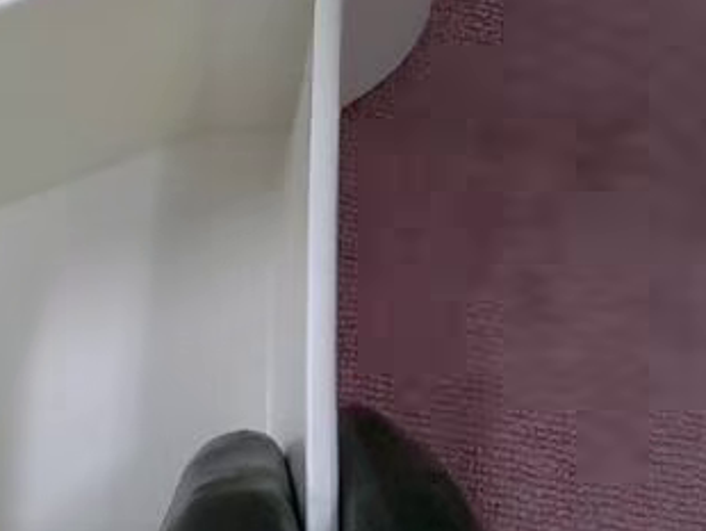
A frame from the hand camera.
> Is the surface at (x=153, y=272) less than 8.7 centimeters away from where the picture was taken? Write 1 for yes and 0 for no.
0
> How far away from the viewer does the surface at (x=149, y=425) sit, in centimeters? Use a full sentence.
The camera sees the surface at (x=149, y=425) at a depth of 14.0 centimeters.
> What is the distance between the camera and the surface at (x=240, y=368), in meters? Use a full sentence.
Seen from the camera, the surface at (x=240, y=368) lies at a depth of 0.145 meters.
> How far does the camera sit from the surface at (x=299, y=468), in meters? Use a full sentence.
The estimated depth of the surface at (x=299, y=468) from the camera is 0.082 meters.
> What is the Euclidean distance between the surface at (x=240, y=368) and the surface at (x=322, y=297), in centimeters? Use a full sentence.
In the real scene, the surface at (x=240, y=368) and the surface at (x=322, y=297) are separated by 6.3 centimeters, point to point.
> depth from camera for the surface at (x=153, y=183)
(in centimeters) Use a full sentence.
The depth of the surface at (x=153, y=183) is 16.0 centimeters.
